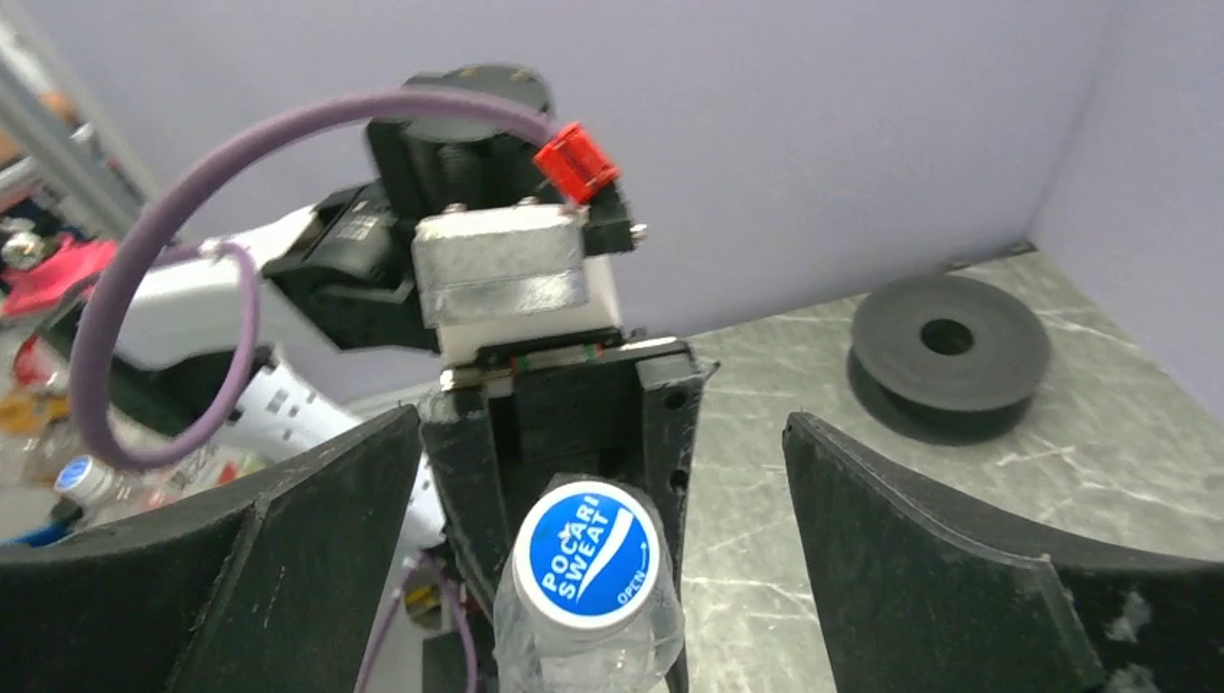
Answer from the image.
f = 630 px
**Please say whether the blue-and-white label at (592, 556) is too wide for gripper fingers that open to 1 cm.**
Yes

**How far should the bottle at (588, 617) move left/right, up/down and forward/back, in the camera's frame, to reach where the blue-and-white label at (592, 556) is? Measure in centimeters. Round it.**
Right 0 cm, up 1 cm, forward 0 cm

